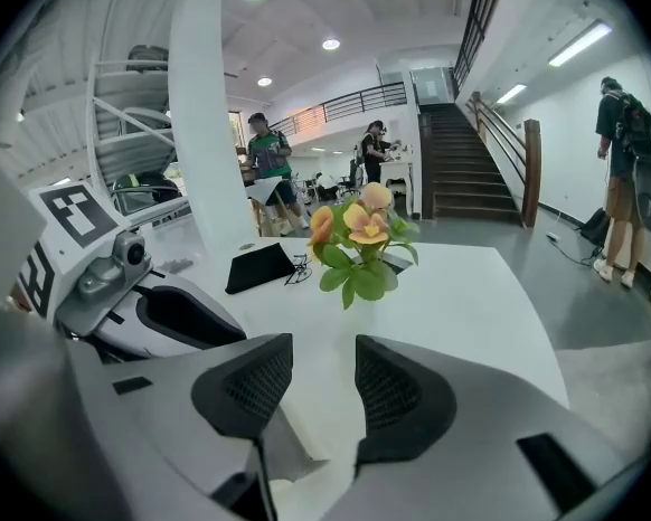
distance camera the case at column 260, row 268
Its depth is about 14.4 inches.
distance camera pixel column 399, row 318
Its depth is about 7.6 inches.
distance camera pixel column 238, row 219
Its depth is about 33.4 inches.
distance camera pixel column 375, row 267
Its depth is about 5.3 inches.
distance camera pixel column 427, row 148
Its depth is about 60.9 inches.
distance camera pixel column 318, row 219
Its depth is about 6.9 inches.
